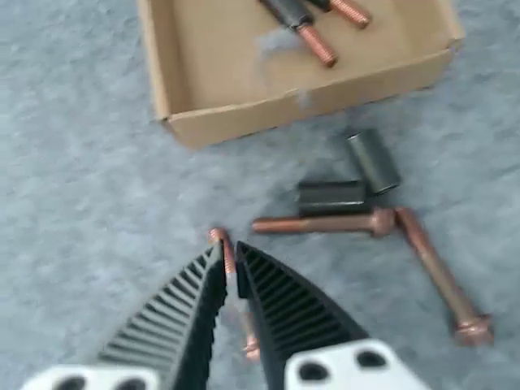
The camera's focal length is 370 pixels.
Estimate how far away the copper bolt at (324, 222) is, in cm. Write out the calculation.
Physical span: about 7.2 cm
Edges: (253, 222), (394, 222)
Apparent span = 394 - 253 = 141 px
Depth = focal length * physical span / apparent span = 370 * 7.2 / 141 = 18.9 cm
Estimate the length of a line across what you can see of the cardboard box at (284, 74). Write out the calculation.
Physical span: about 14.4 cm
Edges: (150, 74), (440, 74)
Apparent span = 440 - 150 = 290 px
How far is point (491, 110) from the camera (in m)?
0.185
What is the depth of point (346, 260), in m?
0.187
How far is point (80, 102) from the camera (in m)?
0.225
